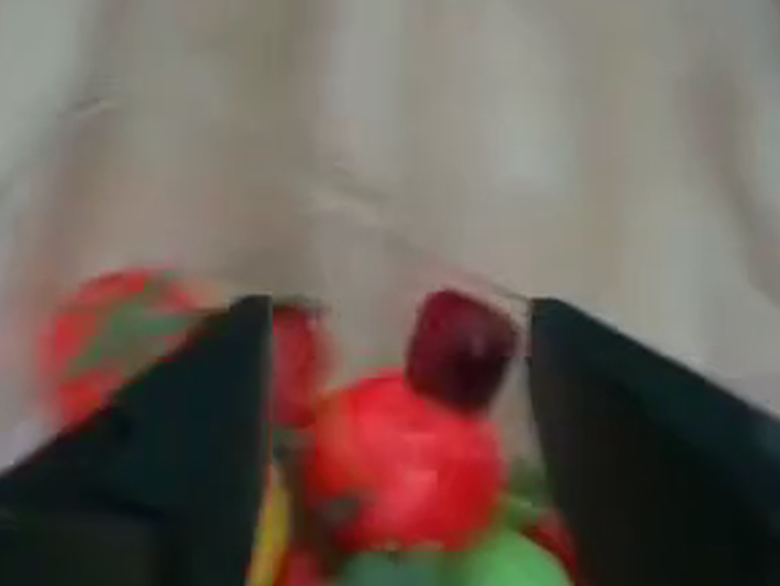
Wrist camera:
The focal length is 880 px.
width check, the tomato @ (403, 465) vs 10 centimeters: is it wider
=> No.
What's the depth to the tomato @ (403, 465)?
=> 24.6 centimeters.
